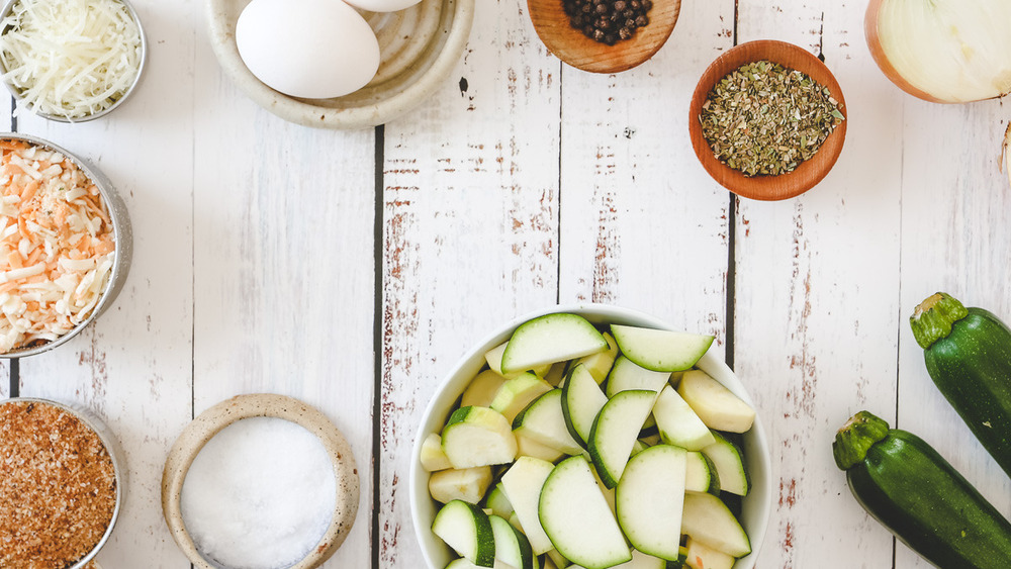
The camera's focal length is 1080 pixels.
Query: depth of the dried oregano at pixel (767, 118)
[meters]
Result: 0.474 meters
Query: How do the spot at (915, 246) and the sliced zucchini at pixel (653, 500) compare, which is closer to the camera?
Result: the sliced zucchini at pixel (653, 500)
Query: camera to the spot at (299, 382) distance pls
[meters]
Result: 0.494 meters
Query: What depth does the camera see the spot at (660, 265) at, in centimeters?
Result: 49.6 centimeters
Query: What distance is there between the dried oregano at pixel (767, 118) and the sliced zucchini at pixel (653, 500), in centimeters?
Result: 17.6 centimeters
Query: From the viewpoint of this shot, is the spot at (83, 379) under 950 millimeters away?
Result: yes
